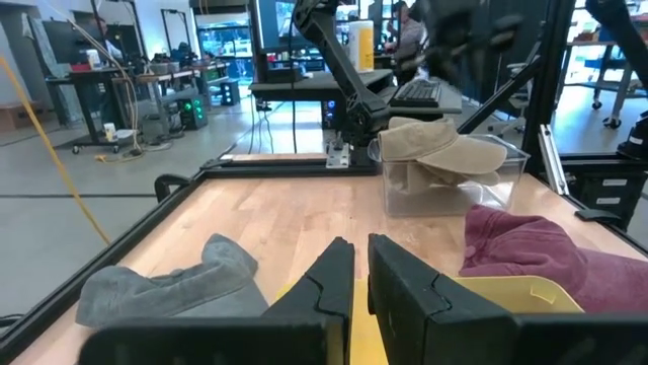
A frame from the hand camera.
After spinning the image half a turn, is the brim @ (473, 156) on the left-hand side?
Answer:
Yes
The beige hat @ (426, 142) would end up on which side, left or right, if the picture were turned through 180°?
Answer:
Left
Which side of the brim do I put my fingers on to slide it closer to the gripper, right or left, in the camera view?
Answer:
Right
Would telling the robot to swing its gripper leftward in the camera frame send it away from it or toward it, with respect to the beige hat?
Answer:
Away from it
